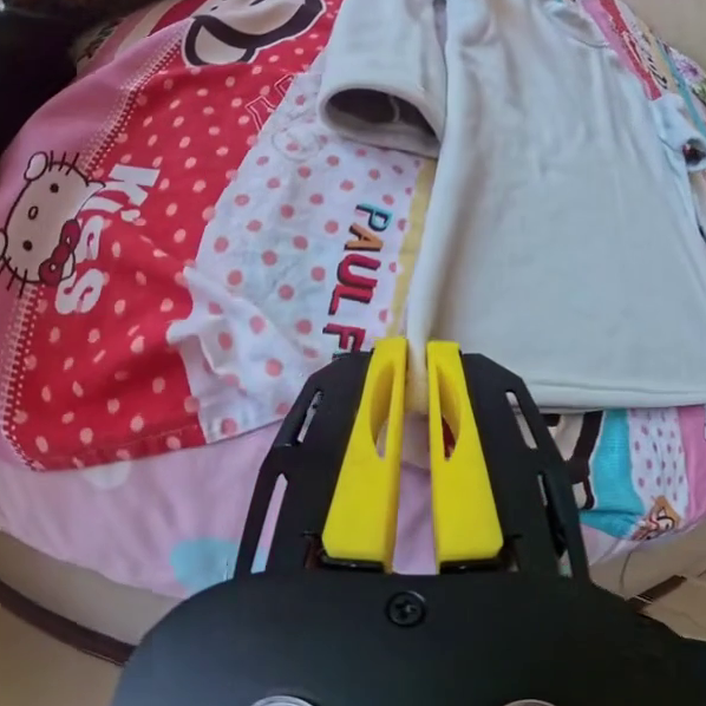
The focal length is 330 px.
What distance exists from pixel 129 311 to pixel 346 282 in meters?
0.14

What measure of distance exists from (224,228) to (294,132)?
0.316 ft

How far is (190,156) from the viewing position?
0.682 ft

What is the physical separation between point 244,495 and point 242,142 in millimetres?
238

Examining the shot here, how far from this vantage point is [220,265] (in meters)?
0.20

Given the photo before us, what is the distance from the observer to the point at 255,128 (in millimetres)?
221

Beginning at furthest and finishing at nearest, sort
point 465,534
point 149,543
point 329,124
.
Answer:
point 329,124
point 149,543
point 465,534

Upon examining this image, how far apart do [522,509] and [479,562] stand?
0.052 ft

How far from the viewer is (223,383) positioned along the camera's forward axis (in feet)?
0.61

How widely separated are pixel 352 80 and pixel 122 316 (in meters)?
0.22

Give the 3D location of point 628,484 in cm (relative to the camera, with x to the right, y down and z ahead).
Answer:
(23.3, 11.8, 20.9)

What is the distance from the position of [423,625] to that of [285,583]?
2.5cm

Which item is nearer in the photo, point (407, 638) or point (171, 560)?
point (407, 638)

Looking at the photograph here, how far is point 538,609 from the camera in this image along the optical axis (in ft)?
0.13

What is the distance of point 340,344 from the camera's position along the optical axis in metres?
0.20

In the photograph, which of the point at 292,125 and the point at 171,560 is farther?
the point at 292,125

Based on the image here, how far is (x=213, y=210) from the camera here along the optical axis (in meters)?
0.20

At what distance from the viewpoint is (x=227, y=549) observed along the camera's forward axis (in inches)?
6.68

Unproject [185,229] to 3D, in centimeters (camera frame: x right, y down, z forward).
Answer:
(-11.2, -7.9, 20.0)

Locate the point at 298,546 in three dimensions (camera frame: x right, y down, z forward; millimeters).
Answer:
(-13, 40, 64)

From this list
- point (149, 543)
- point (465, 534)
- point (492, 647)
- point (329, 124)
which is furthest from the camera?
point (329, 124)

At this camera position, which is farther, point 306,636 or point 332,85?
point 332,85

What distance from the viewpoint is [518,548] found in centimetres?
5.6
